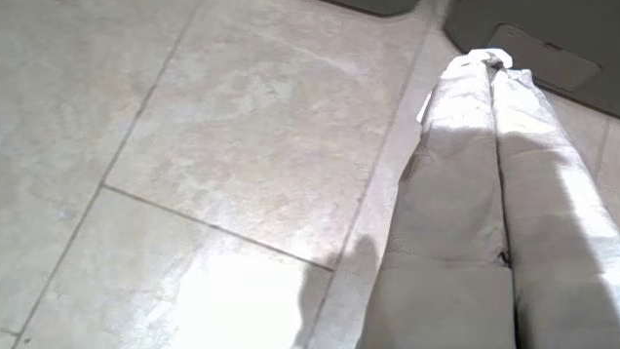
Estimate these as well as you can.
What's the distance to point (600,8) from the camera position in centimetres? No need to be exact. Just the number. -> 71
Which is farther from the spot the photo was taken from, point (583,33) or point (337,23)? -> point (337,23)
Please tell me whether point (144,29) or point (577,60) is farther from the camera. -> point (144,29)
